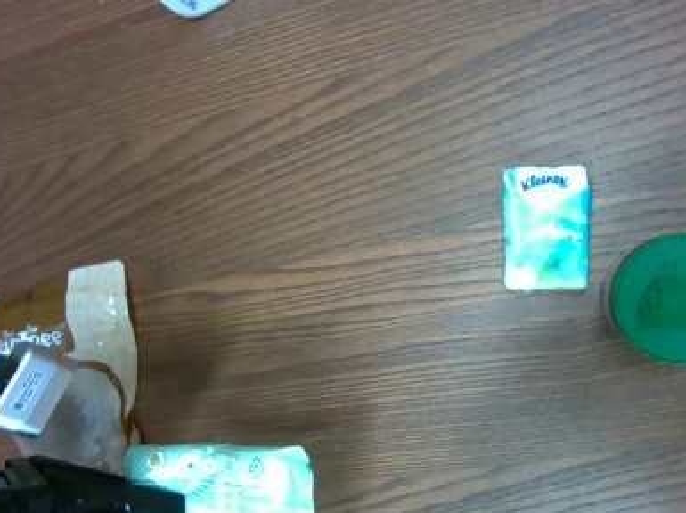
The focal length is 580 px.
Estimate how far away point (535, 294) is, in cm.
38.1
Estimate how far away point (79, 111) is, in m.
0.449
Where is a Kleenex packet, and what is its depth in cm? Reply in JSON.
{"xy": [547, 196], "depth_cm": 34.9}
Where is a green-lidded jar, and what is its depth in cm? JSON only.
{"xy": [677, 291], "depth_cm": 28.3}
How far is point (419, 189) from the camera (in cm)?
39.3
